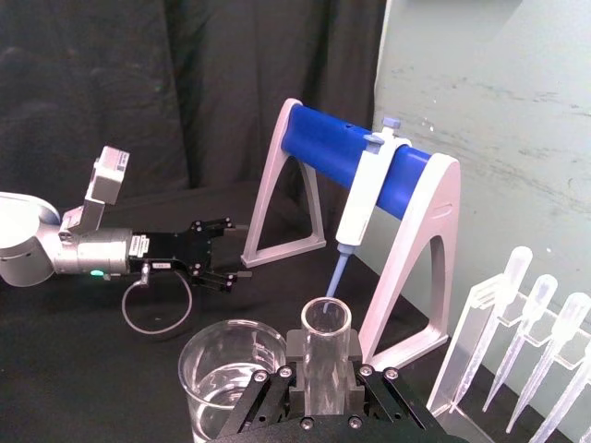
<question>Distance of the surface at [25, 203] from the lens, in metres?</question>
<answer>It's roughly 0.427 metres from the lens.</answer>
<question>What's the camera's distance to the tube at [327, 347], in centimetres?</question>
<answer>Its depth is about 12.7 centimetres.</answer>
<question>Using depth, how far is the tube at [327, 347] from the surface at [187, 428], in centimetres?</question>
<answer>Best guess: 33.0 centimetres.</answer>
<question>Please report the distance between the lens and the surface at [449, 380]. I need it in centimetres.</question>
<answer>Looks like 36.0 centimetres.</answer>
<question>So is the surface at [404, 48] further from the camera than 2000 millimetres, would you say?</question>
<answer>No.</answer>
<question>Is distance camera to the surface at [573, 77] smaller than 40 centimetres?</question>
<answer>No.</answer>
